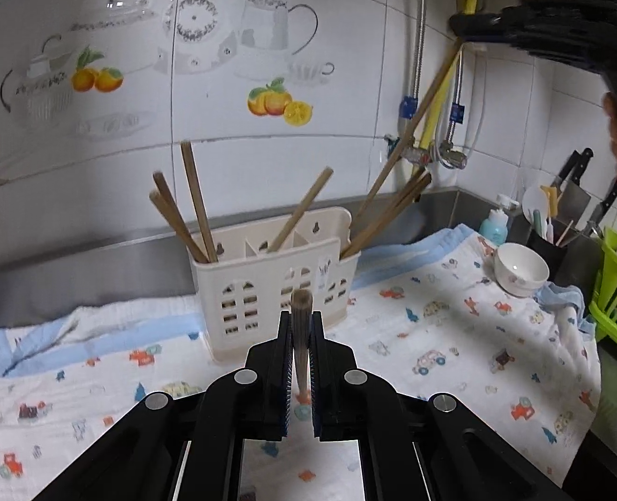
Operator: What's the distance from my viewpoint to the printed cloth seen at (464,333)? Use cm. Tell me briefly.
Robot: Roughly 37.4 centimeters.
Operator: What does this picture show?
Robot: It shows black grippers handling wooden sticks around a cream utensil caddy on a printed cloth in a tiled kitchen.
Operator: Not the pixel distance, the real one: how far is the printed cloth seen at (464,333) from the cream holder seen at (276,291)? Use cm. Tell me briefly.
Robot: My estimate is 29.0 centimeters.
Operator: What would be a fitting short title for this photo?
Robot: Gripper Sorting Wooden Sticks
Operator: Please compute the straight-line distance between the wooden chopstick seen at (301,333) and the spot at (443,374). Use cm. Tell me briefly.
Robot: That's roughly 28.8 centimeters.
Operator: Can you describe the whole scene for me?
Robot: A black gripper holds a wooden stick in front of a cream slotted caddy that has several more sticks in it. The caddy stands on a white cloth printed with colourful vehicles, with a tiled wall decorated with fruit and kitchenware behind it. To the right are a white bowl, some knives and other utensils, and part of another black gripper reaches in at the top.
